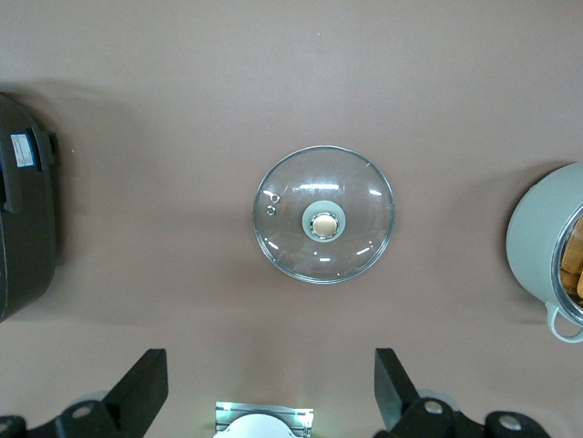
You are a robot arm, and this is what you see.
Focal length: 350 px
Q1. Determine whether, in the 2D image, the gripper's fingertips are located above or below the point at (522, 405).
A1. Above.

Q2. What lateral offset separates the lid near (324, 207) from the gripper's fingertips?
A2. 6.0 centimetres to the right.

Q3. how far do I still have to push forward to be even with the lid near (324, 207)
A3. 42.5 centimetres.

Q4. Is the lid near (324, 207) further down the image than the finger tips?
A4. No.

